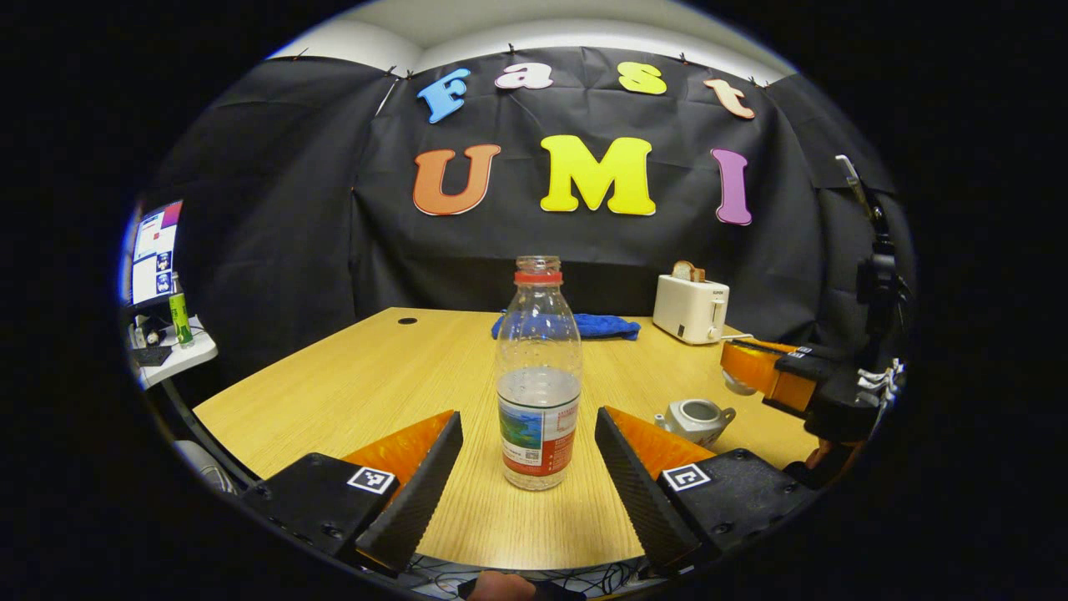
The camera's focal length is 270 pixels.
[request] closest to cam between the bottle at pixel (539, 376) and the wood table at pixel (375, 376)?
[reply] the bottle
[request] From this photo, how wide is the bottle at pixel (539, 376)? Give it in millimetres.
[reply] 53 millimetres
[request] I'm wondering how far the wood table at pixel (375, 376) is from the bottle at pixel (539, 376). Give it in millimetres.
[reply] 324 millimetres
